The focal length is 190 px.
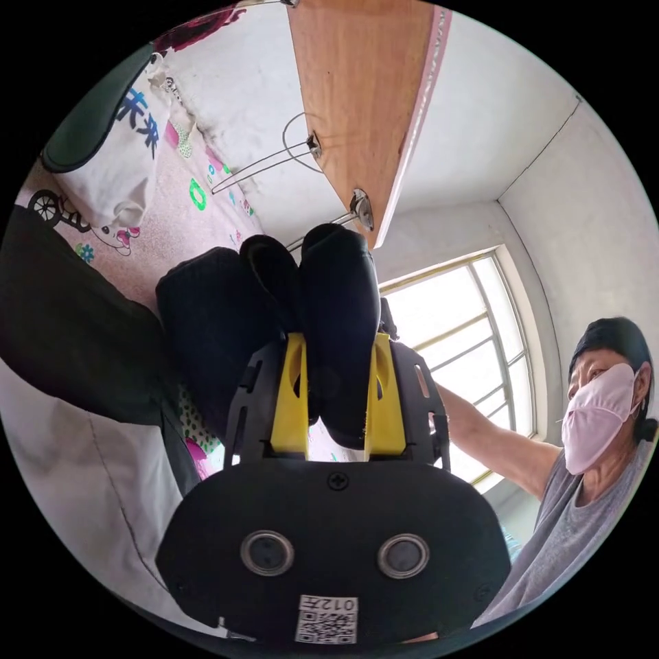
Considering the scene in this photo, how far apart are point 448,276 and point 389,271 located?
0.801 meters

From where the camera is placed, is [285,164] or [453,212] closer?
[285,164]

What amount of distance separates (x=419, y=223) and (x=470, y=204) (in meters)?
0.941

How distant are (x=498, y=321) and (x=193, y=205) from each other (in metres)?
2.818

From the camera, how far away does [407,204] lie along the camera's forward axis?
1.654 metres

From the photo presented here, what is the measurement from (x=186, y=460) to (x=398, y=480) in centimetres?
16.1

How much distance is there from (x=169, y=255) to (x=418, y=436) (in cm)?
36.2

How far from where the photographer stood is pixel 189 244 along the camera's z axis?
0.949ft

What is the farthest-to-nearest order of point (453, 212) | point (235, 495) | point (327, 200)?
point (453, 212) → point (327, 200) → point (235, 495)

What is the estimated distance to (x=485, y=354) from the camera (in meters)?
1.863

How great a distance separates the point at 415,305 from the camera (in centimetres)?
197.8

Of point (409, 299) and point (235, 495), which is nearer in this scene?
point (235, 495)

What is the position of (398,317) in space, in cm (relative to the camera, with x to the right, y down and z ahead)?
(72.1, -18.1, 198.1)

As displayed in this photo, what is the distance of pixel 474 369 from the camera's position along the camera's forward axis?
1.869 metres

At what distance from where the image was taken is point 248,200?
2.979 feet

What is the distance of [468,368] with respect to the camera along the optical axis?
1.881 meters

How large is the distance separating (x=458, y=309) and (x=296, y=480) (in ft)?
7.915

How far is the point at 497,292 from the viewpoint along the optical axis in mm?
1859

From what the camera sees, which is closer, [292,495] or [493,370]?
[292,495]

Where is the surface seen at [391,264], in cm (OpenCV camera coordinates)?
(61.1, -70.2, 181.5)

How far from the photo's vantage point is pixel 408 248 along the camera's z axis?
1808 millimetres

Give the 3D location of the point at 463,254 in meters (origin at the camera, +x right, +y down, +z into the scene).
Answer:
(1.509, -0.913, 1.785)

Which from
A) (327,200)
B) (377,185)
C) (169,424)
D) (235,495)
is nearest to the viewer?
(235,495)
